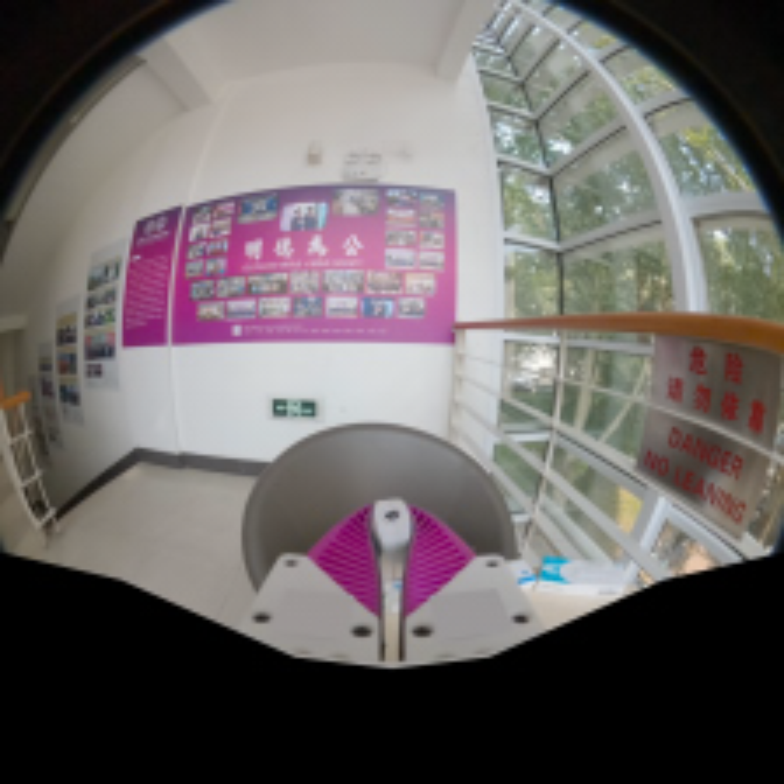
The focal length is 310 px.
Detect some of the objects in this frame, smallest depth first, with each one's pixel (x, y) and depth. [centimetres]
1. gray round bin: [334, 474], 95.1 cm
2. purple photo poster: [309, 264], 197.3 cm
3. green exit sign: [281, 407], 216.3 cm

